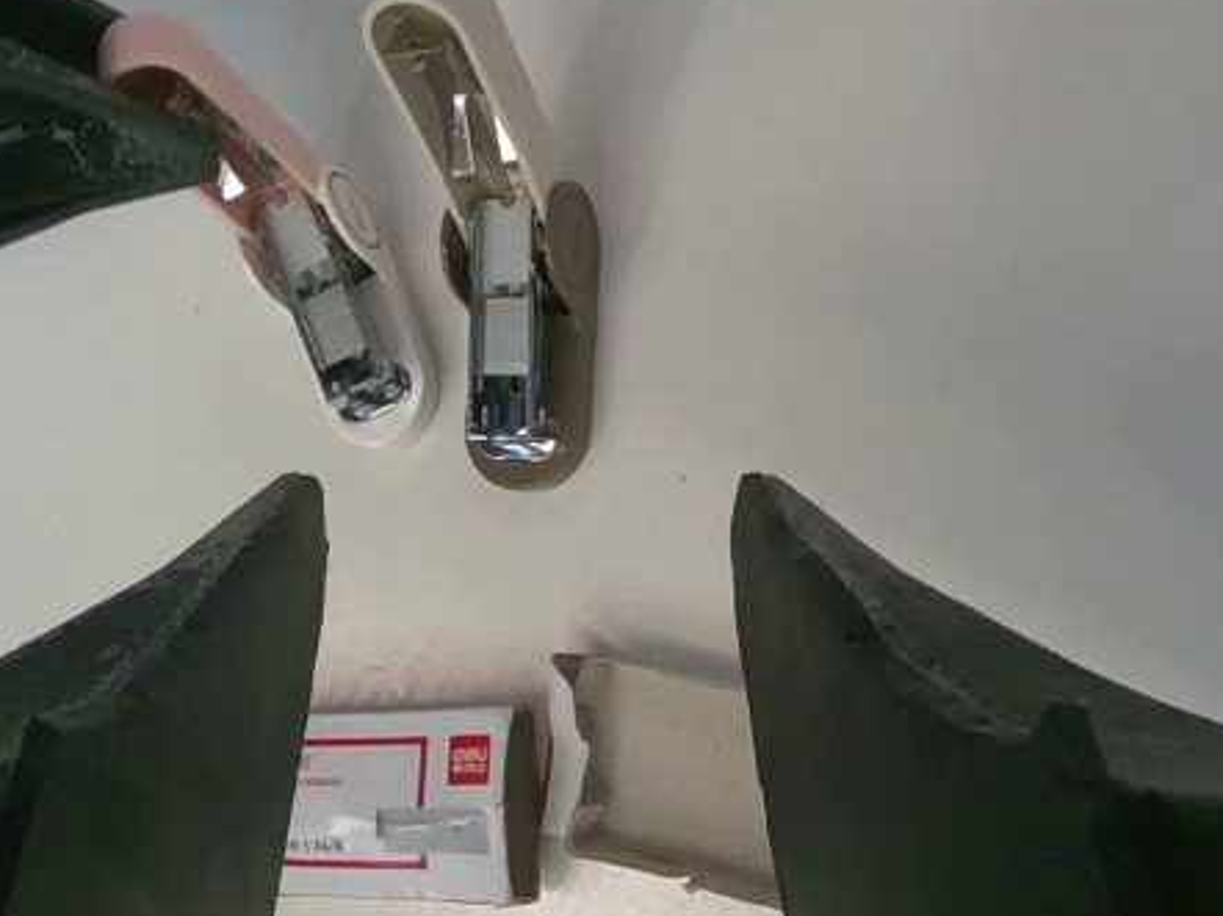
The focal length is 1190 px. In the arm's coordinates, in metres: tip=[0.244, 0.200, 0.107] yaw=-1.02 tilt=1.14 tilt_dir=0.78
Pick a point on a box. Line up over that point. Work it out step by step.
Box: pixel (413, 828)
Where the gripper would land: (758, 532)
Error right in the picture ~ -0.069 m
Error up in the picture ~ -0.059 m
Picture right, in the arm's axes = (cos(yaw), sin(yaw)) = (cos(-1.02), sin(-1.02)) = (0.523, -0.852)
Picture up, in the arm's axes = (-sin(yaw), cos(yaw)) = (0.852, 0.523)
Move = error right * picture right + error up * picture up = -0.069 * (0.523, -0.852) + (-0.059) * (0.852, 0.523) = (-0.086, 0.028) m
Goal = tip + move = (0.244, 0.200) + (-0.086, 0.028) = (0.158, 0.228) m
Distance to move = sqrt((-0.086)**2 + 0.028**2) = 0.090 m
Lined up already (within 0.02 m)? 0.090 >= 0.02, so no
